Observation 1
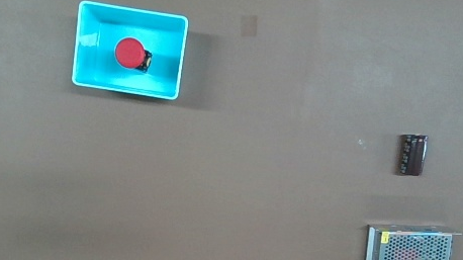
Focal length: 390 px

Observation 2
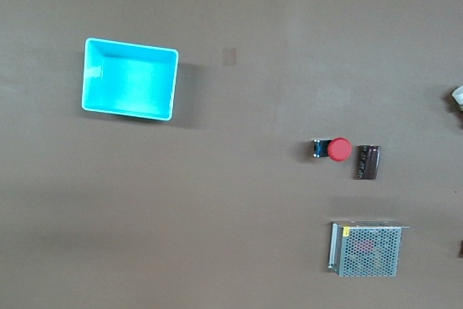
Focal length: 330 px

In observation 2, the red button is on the right.
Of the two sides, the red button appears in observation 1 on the left.
